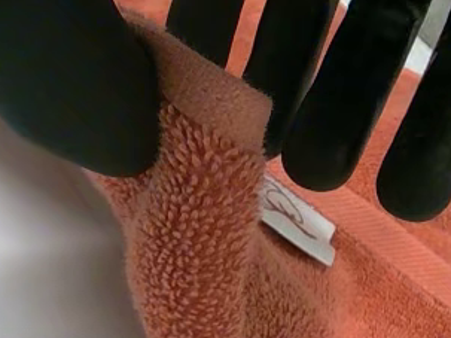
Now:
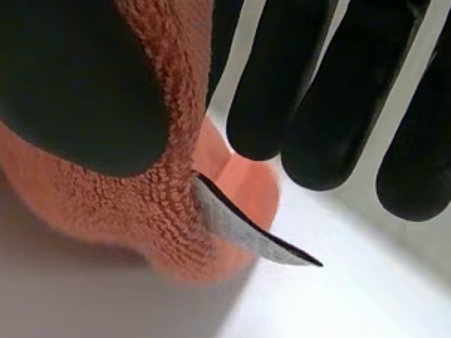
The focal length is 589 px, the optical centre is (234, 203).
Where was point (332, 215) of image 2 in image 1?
out of view
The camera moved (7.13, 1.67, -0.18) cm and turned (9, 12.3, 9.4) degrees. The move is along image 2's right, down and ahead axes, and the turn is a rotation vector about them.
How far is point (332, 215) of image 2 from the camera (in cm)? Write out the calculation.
In image 1: out of view, so can't triangulate
Depth ≈ 61.9 cm
